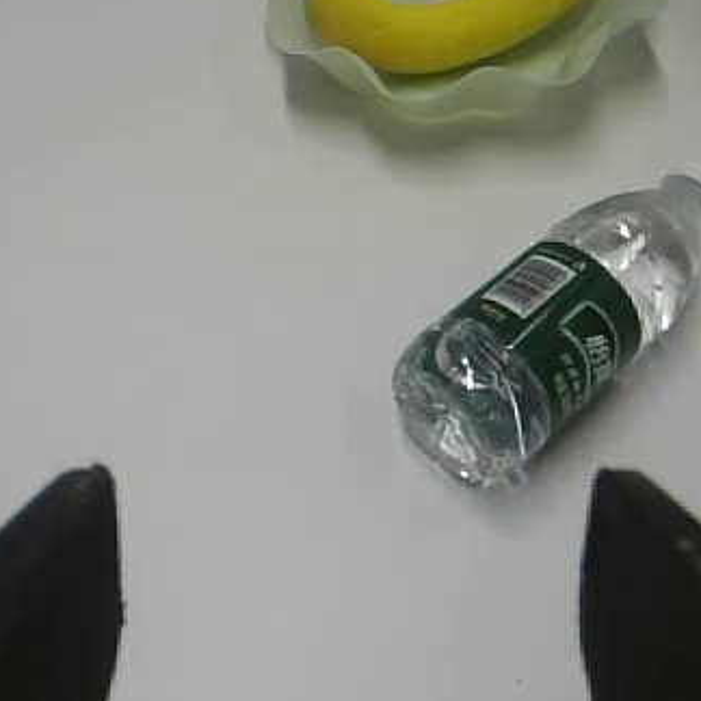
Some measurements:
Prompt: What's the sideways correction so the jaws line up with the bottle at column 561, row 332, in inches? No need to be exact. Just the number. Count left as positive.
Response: -3

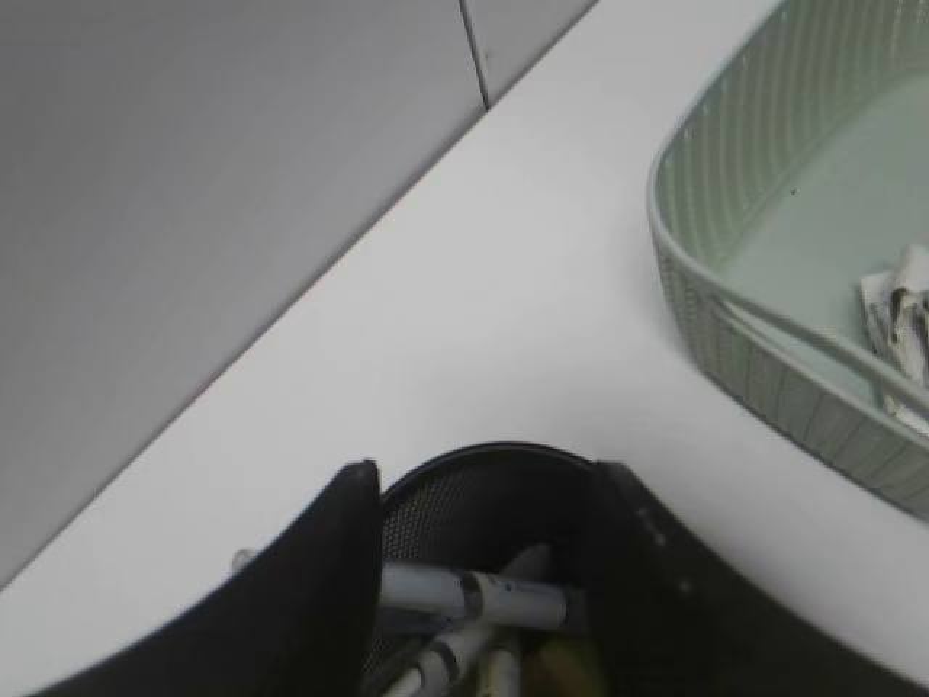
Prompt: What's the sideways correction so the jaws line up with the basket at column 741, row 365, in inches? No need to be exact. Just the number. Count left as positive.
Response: -3

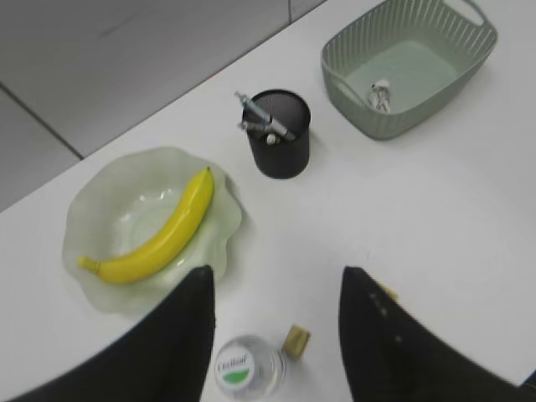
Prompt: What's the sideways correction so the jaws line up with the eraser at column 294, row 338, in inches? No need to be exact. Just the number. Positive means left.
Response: -1

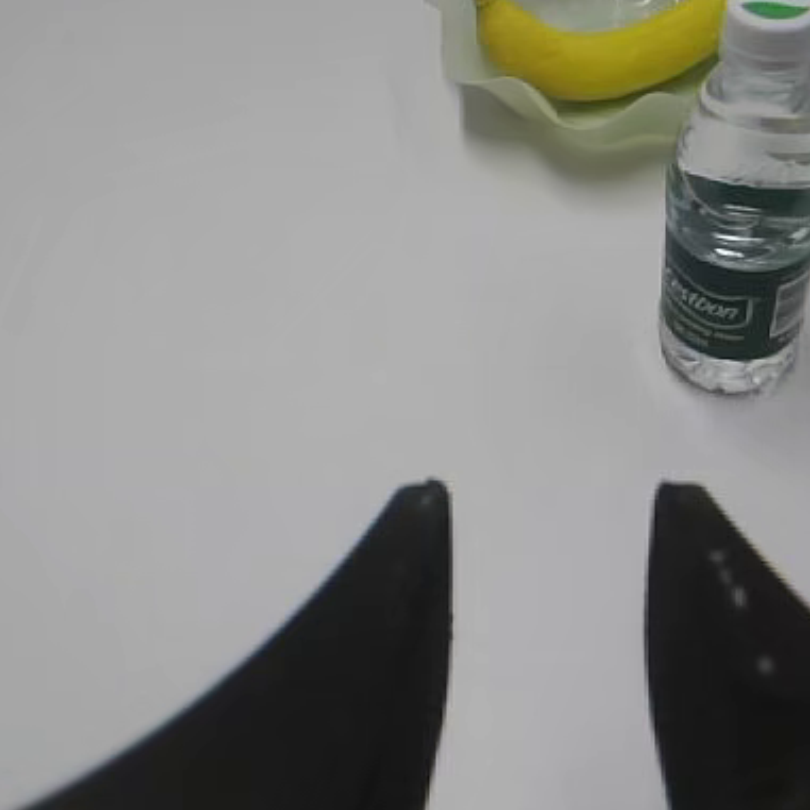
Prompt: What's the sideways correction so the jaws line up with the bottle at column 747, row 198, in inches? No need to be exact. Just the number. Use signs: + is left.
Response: -3

